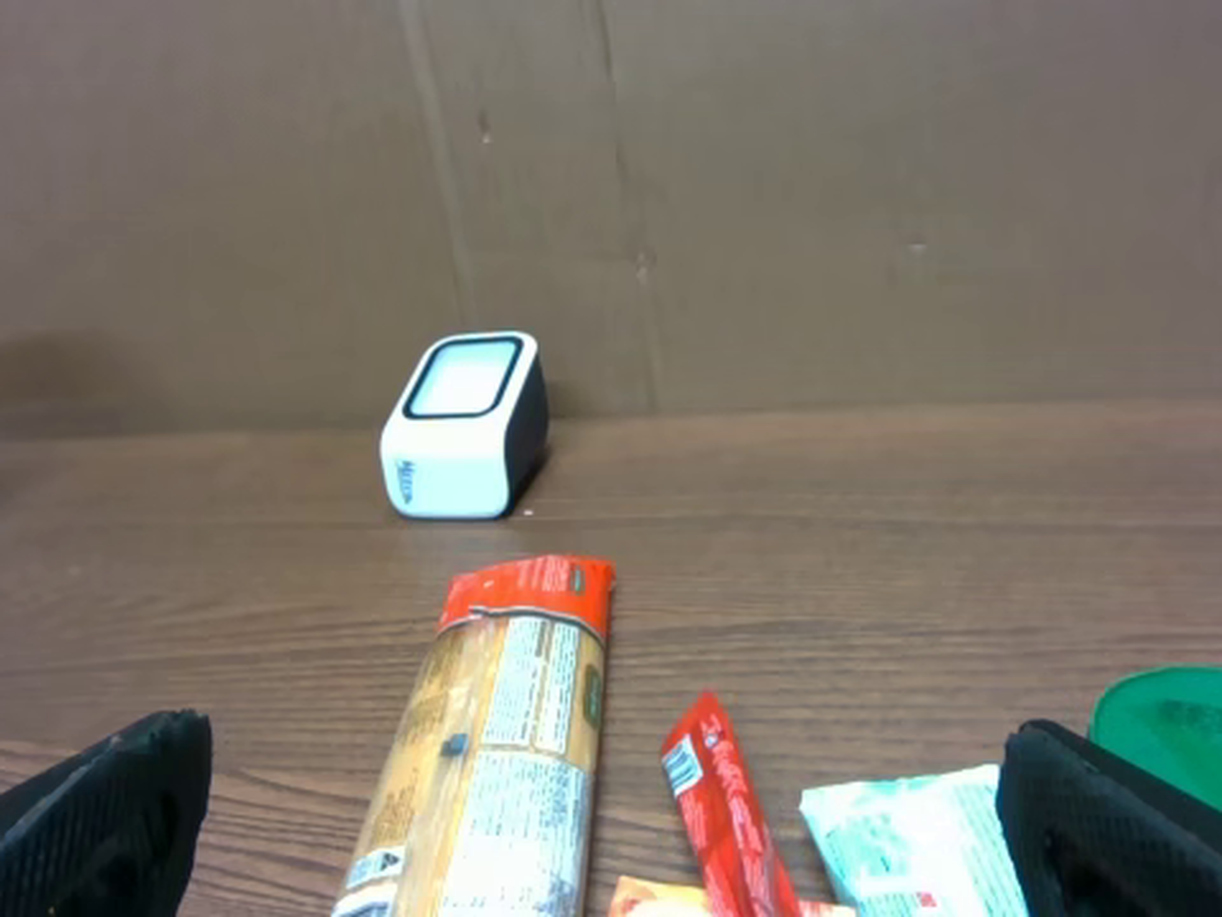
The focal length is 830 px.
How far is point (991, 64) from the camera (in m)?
0.496
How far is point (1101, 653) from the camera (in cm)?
34.8
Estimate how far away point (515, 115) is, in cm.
58.4
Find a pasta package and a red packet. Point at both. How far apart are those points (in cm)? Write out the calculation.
Pasta package: at (472, 844), depth ≈ 26.8 cm
Red packet: at (744, 869), depth ≈ 24.7 cm
Gap in the image plane ≈ 8.5 cm
Depth gap = 26.8 − 24.7 = 2.1 cm
Straight-line distance = √(gap in the image plane² + depth gap²) = √(8.5² + 2.1²) = 8.8 cm
